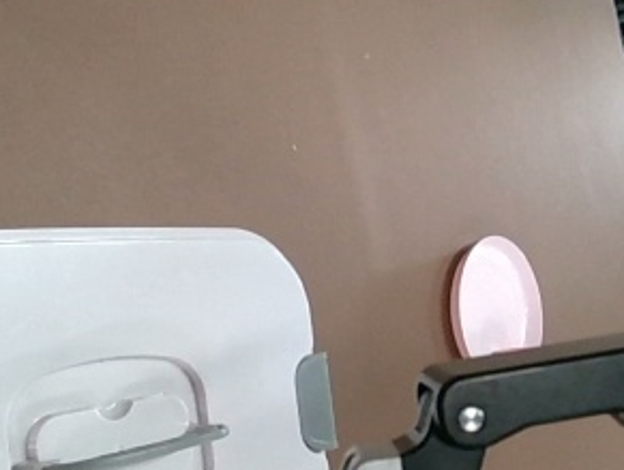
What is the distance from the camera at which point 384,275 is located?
2.815 ft

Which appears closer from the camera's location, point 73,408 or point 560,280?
point 73,408

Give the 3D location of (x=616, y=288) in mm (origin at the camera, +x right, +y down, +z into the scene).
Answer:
(458, 82, 1249)

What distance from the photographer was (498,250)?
1.00 meters

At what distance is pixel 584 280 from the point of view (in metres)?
1.18

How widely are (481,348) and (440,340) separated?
2.70 inches

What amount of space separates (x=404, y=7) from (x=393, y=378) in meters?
0.42

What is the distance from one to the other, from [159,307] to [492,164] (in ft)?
2.17

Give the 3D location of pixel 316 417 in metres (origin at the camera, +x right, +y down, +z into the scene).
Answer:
(0.003, 0.120, 0.541)

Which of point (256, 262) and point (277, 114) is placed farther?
point (277, 114)

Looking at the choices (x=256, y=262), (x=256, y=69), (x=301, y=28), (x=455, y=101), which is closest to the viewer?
(x=256, y=262)

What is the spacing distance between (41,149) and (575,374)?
1.644 feet

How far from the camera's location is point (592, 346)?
184 mm

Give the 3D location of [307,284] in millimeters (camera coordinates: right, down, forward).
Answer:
(-4, 47, 773)

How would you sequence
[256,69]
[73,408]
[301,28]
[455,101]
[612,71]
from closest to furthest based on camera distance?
[73,408], [256,69], [301,28], [455,101], [612,71]

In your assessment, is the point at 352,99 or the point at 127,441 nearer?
the point at 127,441

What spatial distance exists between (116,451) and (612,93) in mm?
1122

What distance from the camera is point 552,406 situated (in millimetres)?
172

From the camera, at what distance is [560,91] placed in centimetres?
120.3

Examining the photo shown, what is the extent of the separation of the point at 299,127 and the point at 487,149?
33.3 centimetres

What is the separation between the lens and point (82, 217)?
61.2 cm

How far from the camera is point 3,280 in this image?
40.4cm

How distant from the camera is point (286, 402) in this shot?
52.6 cm
